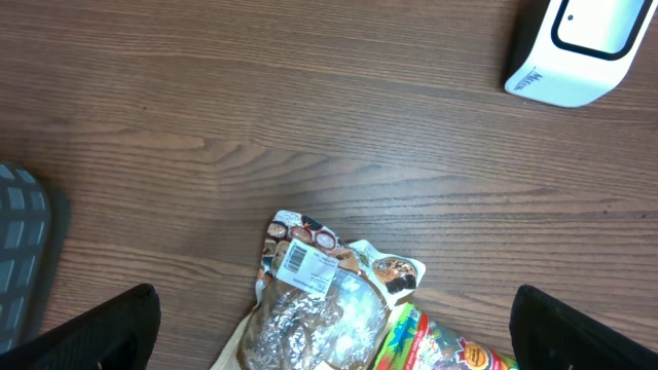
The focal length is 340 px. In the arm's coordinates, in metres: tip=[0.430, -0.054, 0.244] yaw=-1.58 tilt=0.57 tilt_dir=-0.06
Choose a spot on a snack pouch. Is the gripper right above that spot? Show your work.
Snack pouch: at (336, 287)
Where the gripper would land: (322, 247)
Offset right in the picture ≈ 0.012 m
Offset up in the picture ≈ -0.036 m
Picture right, in the arm's axes = (cos(yaw), sin(yaw)) = (cos(-1.58), sin(-1.58)) = (-0.009, -1.000)
Picture up, in the arm's axes = (-sin(yaw), cos(yaw)) = (1.000, -0.009)
Move = offset right × picture right + offset up × picture up = 0.012 × (-0.009, -1.000) + (-0.036) × (1.000, -0.009) = (-0.036, -0.012) m
Goal = tip + move = (0.430, -0.054) + (-0.036, -0.012) = (0.394, -0.066) m
Length of the move = √((-0.036)² + (-0.012)²) = 0.038 m
Lined up (within 0.02 m)? 0.038 ≥ 0.02, so no
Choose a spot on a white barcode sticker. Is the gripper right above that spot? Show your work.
White barcode sticker: at (306, 270)
Where the gripper would land: (322, 247)
Offset right in the picture ≈ -0.015 m
Offset up in the picture ≈ -0.021 m
Picture right, in the arm's axes = (cos(yaw), sin(yaw)) = (cos(-1.58), sin(-1.58)) = (-0.009, -1.000)
Picture up, in the arm's axes = (-sin(yaw), cos(yaw)) = (1.000, -0.009)
Move = offset right × picture right + offset up × picture up = -0.015 × (-0.009, -1.000) + (-0.021) × (1.000, -0.009) = (-0.021, 0.015) m
Goal = tip + move = (0.430, -0.054) + (-0.021, 0.015) = (0.409, -0.039) m
Length of the move = √((-0.021)² + 0.015²) = 0.026 m
Lined up (within 0.02 m)? 0.026 ≥ 0.02, so no
